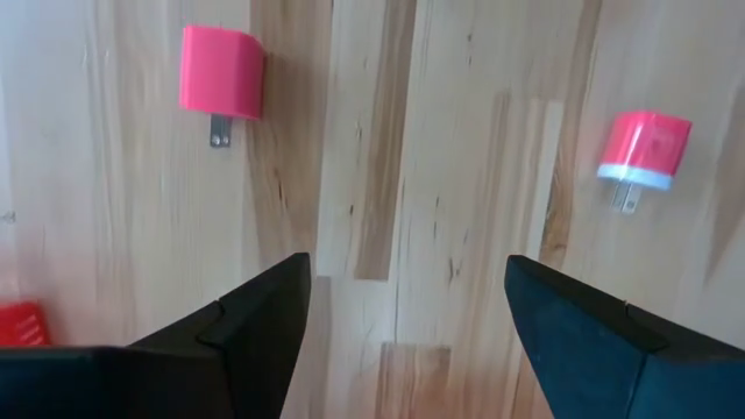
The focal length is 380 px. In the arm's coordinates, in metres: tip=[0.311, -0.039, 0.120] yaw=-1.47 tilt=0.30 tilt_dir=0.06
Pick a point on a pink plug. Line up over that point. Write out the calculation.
Pink plug: pixel (222, 73)
Spot straight below the gripper: (390, 236)
Offset right in the picture ~ -0.080 m
Offset up in the picture ~ 0.080 m
Picture right, in the arm's axes = (cos(yaw), sin(yaw)) = (cos(-1.47), sin(-1.47)) = (0.101, -0.995)
Picture up, in the arm's axes = (-sin(yaw), cos(yaw)) = (0.995, 0.101)
Move = offset right * picture right + offset up * picture up = -0.080 * (0.101, -0.995) + 0.080 * (0.995, 0.101) = (0.072, 0.088) m
Goal = tip + move = (0.311, -0.039) + (0.072, 0.088) = (0.383, 0.049) m
Length of the move = sqrt(0.072**2 + 0.088**2) = 0.114 m
Lined up already (within 0.02 m)? 0.114 >= 0.02, so no
